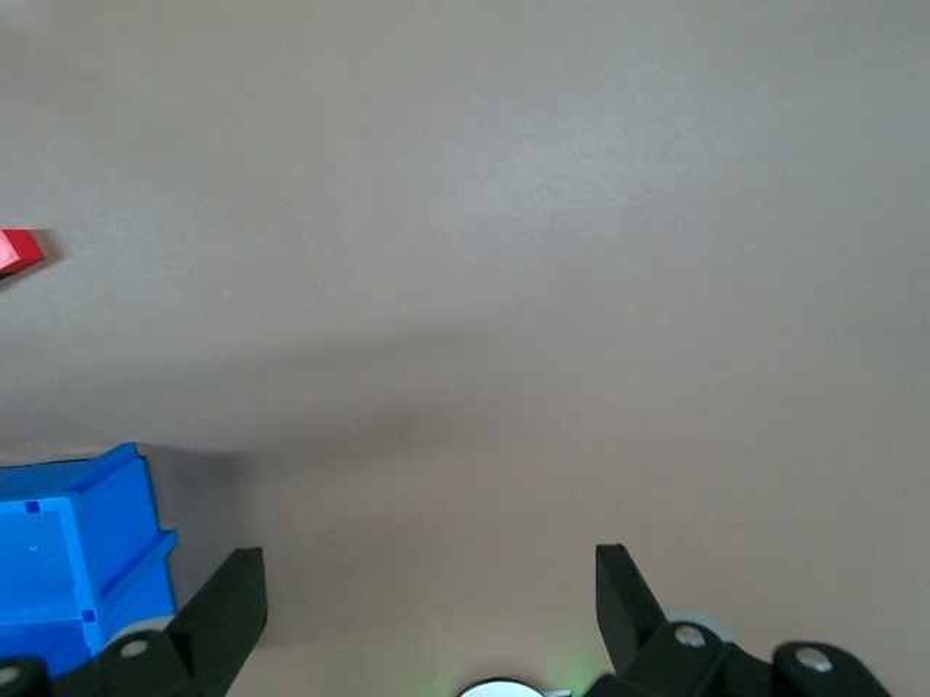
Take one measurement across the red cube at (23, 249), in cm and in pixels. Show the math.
True size ≈ 4.4 cm
Endpoints: (23, 230), (23, 270)
Size in pixels = 270 − 230 = 40 px
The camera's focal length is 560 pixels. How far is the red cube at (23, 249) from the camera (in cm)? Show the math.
Depth = focal length × true size / size in pixels = 560 × 4.4 / 40 = 61.6 cm
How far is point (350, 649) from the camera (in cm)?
70.7
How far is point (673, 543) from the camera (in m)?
0.668
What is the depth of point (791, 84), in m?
0.571
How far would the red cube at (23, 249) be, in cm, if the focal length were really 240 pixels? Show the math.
Depth = focal length × true size / size in pixels = 240 × 4.4 / 40 = 26.4 cm
